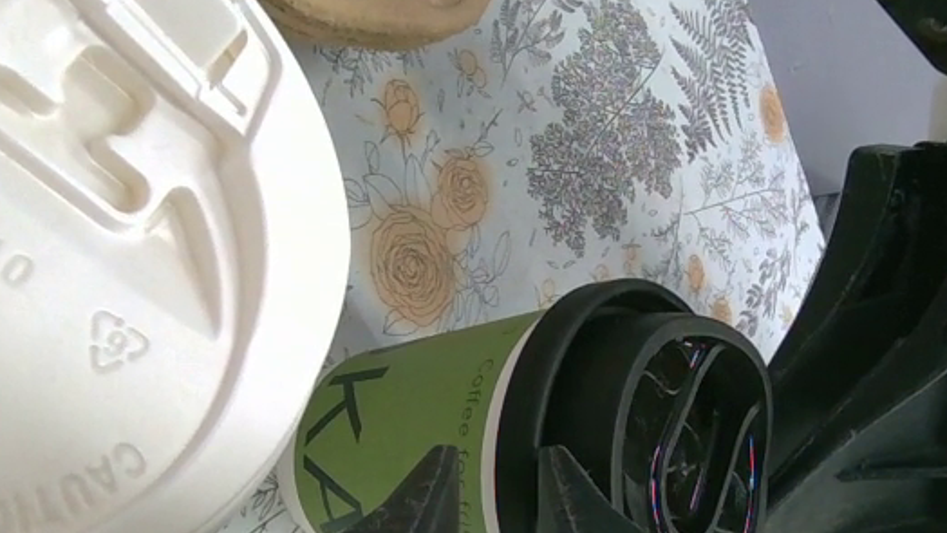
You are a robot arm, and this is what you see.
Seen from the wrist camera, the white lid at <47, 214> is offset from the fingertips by 4.7 centimetres left.
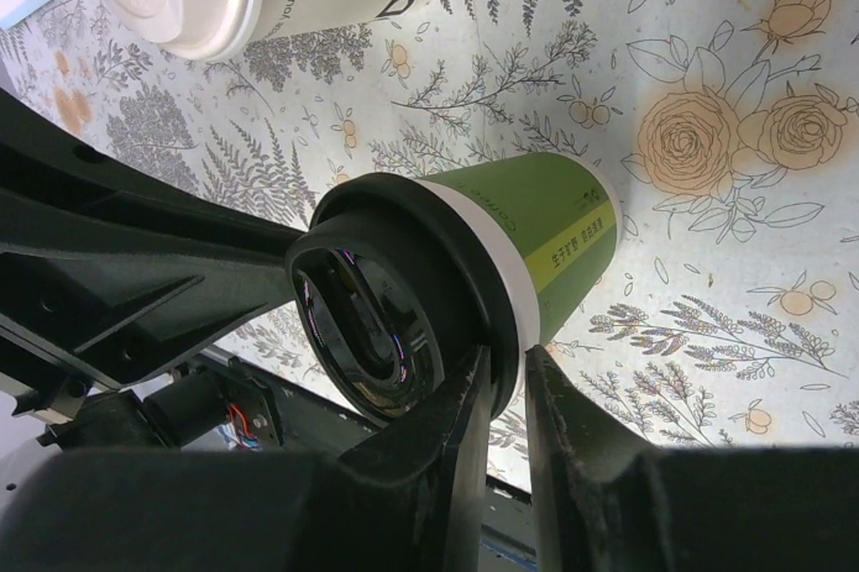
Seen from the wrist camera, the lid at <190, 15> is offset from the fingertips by 9.8 centimetres left.
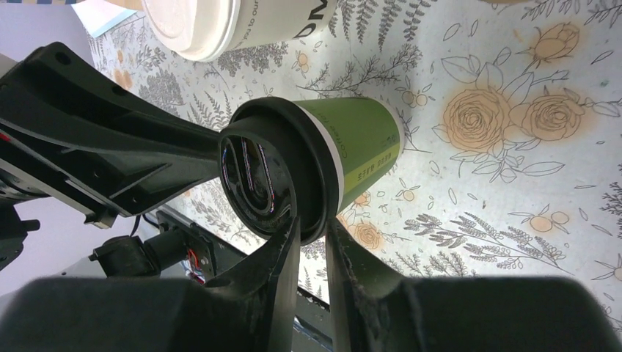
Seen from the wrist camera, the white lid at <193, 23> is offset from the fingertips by 6.3 centimetres left.
